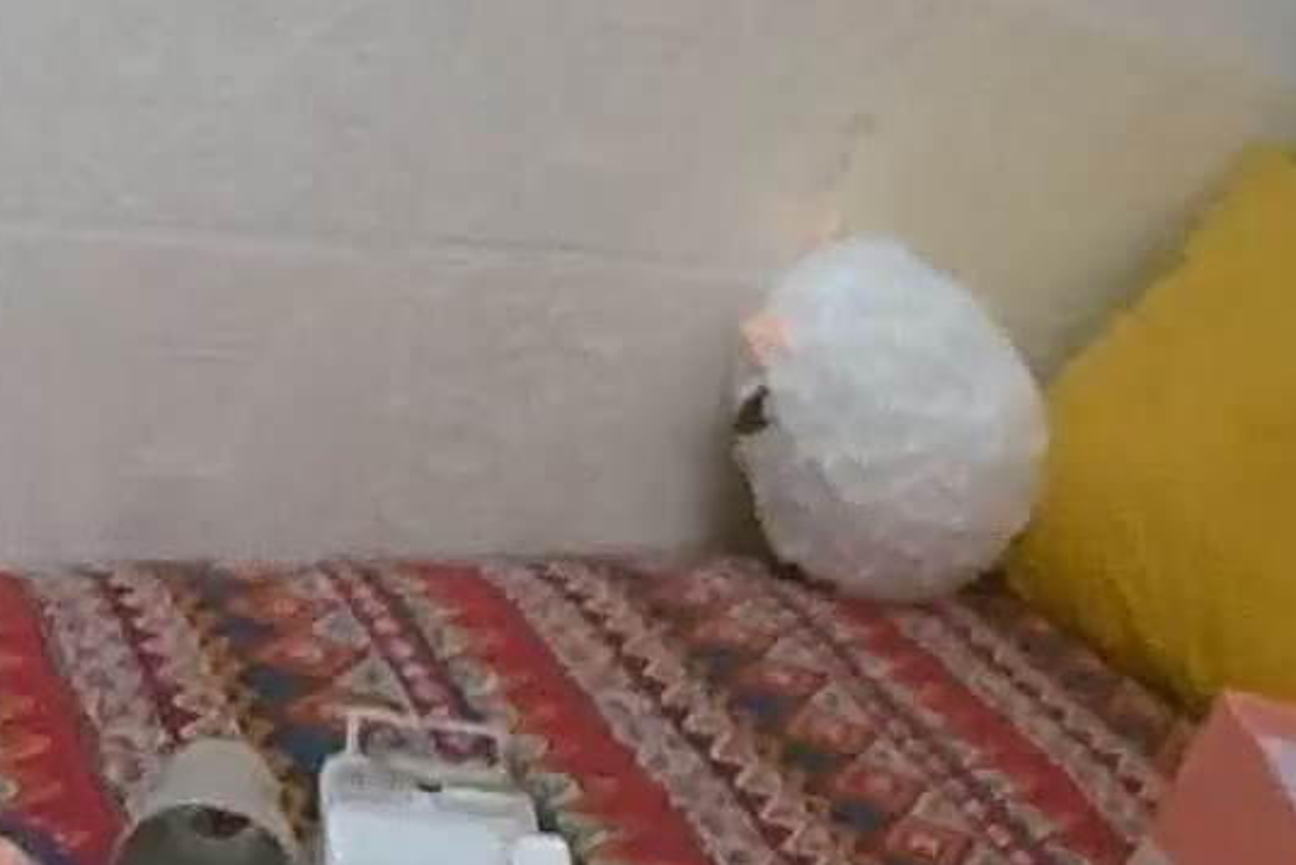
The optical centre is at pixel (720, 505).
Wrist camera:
- Using a camera-centered coordinate system with x right, y down, z forward, where is the white plush toy, in millimetres?
= (90, -26, 861)
